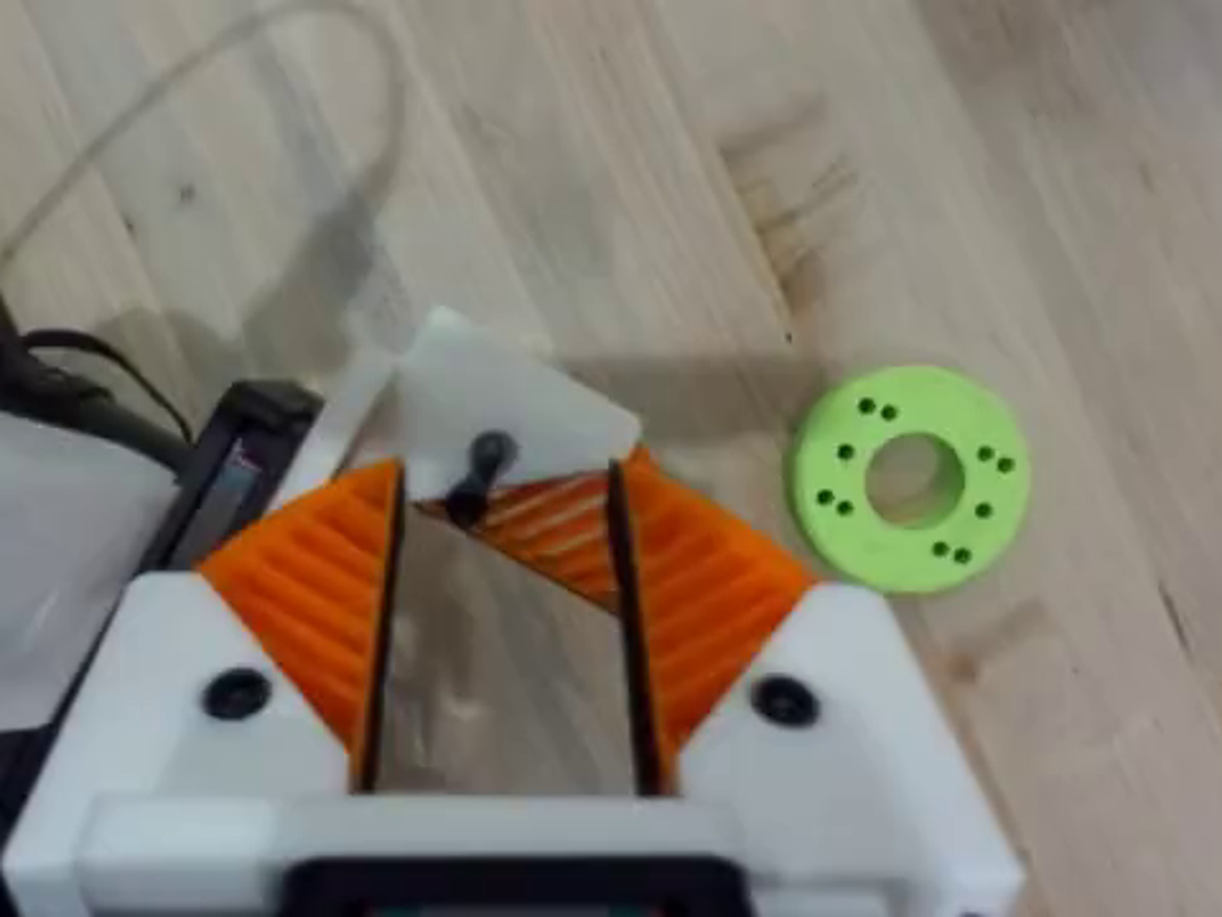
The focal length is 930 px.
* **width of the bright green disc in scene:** 90 mm
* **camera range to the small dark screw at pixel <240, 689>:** 123 mm
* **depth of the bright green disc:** 358 mm
